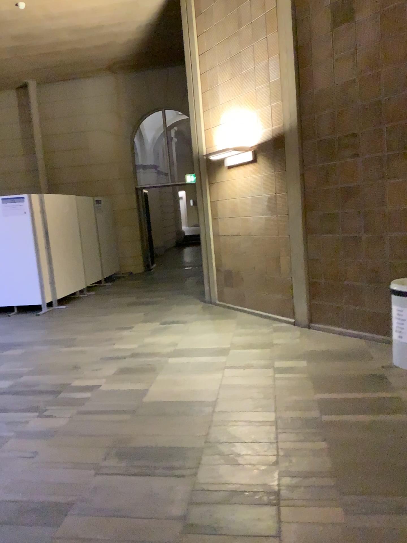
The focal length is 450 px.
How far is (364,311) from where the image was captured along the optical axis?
4.61 m

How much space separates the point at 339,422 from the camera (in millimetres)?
2963

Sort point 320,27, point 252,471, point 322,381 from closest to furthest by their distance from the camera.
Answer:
point 252,471 → point 322,381 → point 320,27

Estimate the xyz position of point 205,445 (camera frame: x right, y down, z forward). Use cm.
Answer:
(2, 112, 281)

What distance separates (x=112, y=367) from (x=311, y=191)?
2.79 meters

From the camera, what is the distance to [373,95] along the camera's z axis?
4215 mm

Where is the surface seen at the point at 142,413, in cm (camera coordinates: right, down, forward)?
(-45, 109, 331)

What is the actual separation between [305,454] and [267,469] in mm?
268

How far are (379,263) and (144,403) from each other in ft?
8.60

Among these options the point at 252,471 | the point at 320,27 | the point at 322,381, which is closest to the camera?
the point at 252,471

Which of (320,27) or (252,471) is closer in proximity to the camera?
(252,471)

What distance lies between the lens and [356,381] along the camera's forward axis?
11.7ft

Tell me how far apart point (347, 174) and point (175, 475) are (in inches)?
131

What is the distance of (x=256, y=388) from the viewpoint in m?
3.63

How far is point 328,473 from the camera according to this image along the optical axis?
7.95ft

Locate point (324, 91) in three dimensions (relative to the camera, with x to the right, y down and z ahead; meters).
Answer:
(1.25, -1.79, 4.63)

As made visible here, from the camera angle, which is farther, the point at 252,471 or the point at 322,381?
the point at 322,381

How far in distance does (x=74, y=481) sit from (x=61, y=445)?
0.45 m

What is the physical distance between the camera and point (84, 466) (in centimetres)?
266

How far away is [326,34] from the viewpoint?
4.53 m

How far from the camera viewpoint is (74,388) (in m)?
3.89

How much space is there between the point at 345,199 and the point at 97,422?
317 cm
